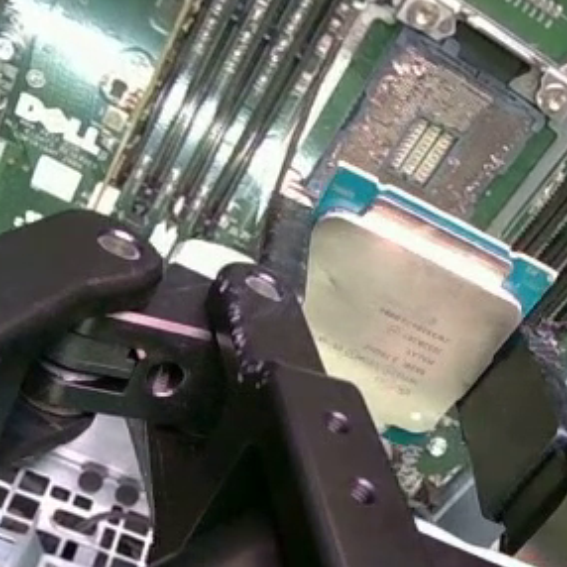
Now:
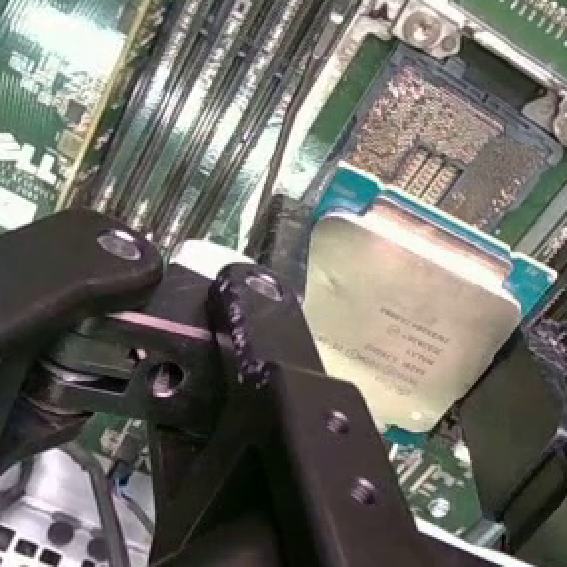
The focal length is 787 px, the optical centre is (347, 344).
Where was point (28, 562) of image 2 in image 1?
[63, 505]
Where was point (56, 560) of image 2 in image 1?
[88, 504]
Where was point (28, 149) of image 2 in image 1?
[75, 123]
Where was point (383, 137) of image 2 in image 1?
[389, 109]
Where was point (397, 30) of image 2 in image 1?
[401, 16]
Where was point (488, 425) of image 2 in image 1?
on the gripper
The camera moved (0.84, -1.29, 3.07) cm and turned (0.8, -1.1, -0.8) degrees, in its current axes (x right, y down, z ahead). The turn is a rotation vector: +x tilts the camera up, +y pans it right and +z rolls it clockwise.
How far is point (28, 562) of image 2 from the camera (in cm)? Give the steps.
Same point in image 1: (63, 505)
Lens distortion: small
Without the rotation = (63, 505) rotated by (-0.8, 1.1, 0.8) degrees = (77, 511)
Shift in y = 511 - 562 = -51 px
Pixels from centre = 511 - 344 = 167 px
Depth = (focal length · move down - pixels from centre · move ahead) / shift = (787 · (-1.29) - 167 · 3.07) / (-51) = (-1015.23 - 512.69) / (-51) = -1527.92 / (-51) = 30.0 cm
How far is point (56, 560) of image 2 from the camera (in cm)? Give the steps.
Same point in image 1: (88, 504)
Lens distortion: small
Without the rotation = (88, 504) rotated by (-0.8, 1.1, 0.8) degrees = (102, 511)
Shift in y = 511 - 560 = -49 px
Pixels from centre = 511 - 344 = 167 px
Depth = (focal length · move down - pixels from centre · move ahead) / shift = (787 · (-1.29) - 167 · 3.07) / (-49) = (-1015.23 - 512.69) / (-49) = -1527.92 / (-49) = 31.2 cm
